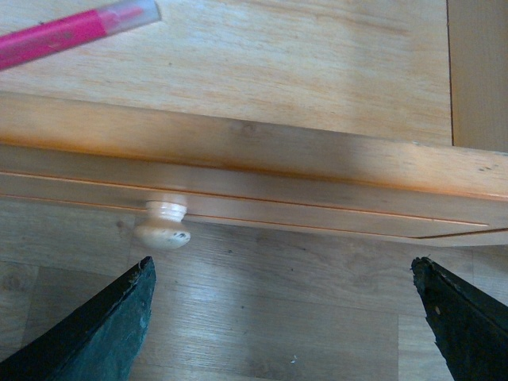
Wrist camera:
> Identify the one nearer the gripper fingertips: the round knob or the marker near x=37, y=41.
the round knob
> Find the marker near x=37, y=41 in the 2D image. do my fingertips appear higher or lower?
lower
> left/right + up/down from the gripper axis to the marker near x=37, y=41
133 mm to the left / 56 mm up
